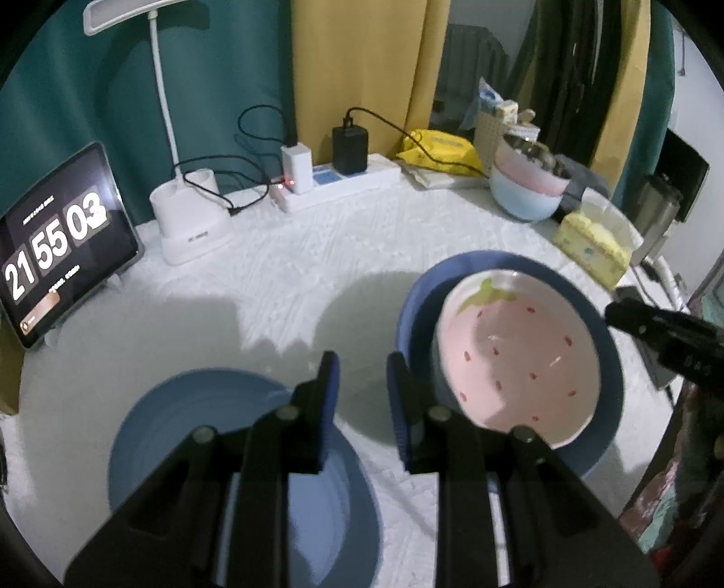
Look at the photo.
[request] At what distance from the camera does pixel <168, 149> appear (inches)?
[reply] about 10.3 inches
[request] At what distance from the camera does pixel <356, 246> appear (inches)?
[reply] about 12.3 inches
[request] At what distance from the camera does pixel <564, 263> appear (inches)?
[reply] about 12.2 inches
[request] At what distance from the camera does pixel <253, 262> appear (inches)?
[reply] about 11.4 inches
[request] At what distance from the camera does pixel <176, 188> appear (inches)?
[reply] about 10.7 inches
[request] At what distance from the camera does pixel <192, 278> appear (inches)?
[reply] about 10.7 inches
